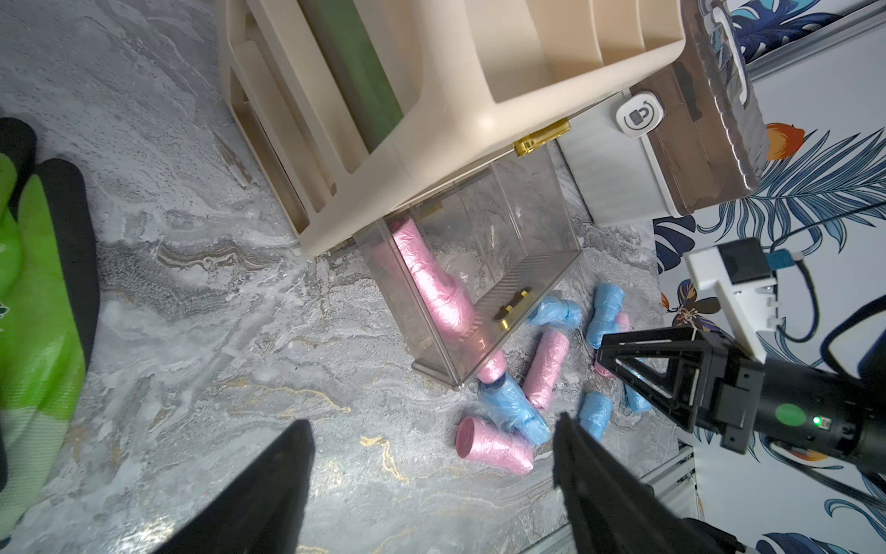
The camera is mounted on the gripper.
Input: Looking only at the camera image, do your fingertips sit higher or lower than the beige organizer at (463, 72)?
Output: lower
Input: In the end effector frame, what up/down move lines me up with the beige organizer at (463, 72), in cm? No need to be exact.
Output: 9 cm up
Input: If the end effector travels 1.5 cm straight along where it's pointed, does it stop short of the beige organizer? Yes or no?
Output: yes
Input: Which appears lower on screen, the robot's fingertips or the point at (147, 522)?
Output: the point at (147, 522)
